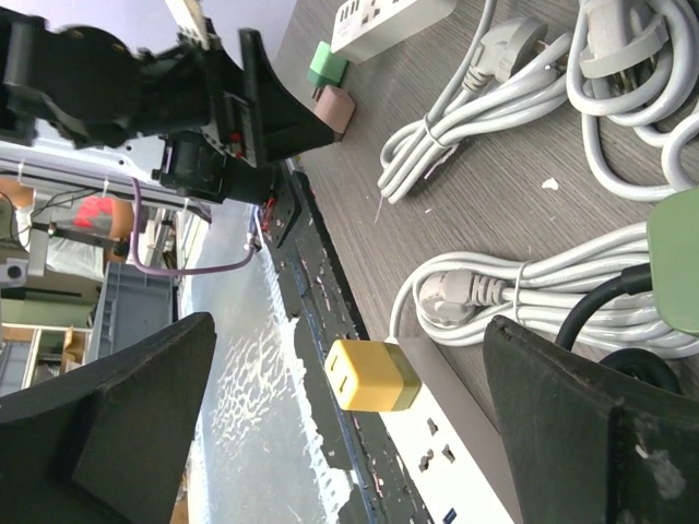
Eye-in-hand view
### In the camera image, which side of the hand is the yellow plug on: right or left?
right

### From the camera's view, does the white power strip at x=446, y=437 sit left or right of the gripper?
right

### If the camera-carrying gripper advances 2 cm, do the fingertips stop short of the point even with the yellow plug? Answer yes or no.
Yes.

